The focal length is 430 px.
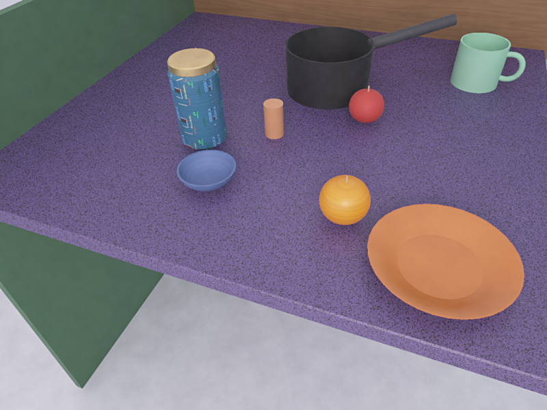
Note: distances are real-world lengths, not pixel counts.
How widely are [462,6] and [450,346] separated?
83.7 cm

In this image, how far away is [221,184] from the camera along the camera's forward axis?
25.63 inches

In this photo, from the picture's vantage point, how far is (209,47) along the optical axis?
106.8 cm

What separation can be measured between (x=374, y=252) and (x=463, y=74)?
0.507 m

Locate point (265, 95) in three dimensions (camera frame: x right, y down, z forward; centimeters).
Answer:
(-1.6, -22.4, 88.6)

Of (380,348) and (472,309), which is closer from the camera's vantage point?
(472,309)

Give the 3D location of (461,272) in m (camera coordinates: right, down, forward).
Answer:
(0.233, 0.084, 0.538)

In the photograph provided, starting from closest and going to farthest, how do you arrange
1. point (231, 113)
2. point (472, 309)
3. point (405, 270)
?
point (472, 309), point (405, 270), point (231, 113)

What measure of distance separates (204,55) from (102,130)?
0.872 feet

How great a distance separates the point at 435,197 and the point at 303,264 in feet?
0.777

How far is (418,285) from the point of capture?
0.527 metres

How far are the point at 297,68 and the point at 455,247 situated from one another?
43.5 cm

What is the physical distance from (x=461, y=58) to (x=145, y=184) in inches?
25.34

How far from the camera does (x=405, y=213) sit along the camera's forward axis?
0.595 meters

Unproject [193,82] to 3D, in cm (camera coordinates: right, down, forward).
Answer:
(-12.2, -18.7, 66.2)

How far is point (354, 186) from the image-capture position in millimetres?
574

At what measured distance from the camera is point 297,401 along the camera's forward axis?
111.9 cm

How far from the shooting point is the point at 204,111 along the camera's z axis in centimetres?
70.0

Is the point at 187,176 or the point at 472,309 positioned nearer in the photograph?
the point at 472,309

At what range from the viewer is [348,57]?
91.7 centimetres

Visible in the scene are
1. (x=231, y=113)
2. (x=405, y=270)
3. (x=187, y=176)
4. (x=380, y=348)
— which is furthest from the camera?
(x=380, y=348)

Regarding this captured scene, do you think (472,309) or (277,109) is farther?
(277,109)

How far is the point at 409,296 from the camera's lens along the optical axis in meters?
0.501
